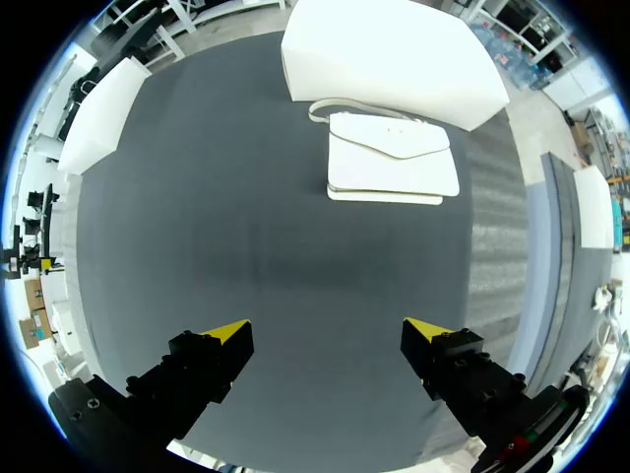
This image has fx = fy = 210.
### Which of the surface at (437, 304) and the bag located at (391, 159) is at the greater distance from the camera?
The surface at (437, 304).

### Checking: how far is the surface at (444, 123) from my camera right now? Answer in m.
Approximately 0.323 metres.

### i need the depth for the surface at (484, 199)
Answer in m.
Approximately 0.322 metres.

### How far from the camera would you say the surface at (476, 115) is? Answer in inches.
Approximately 10.7 inches.

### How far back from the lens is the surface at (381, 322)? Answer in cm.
Approximately 32.1 centimetres.

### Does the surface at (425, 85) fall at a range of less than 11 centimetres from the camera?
No.

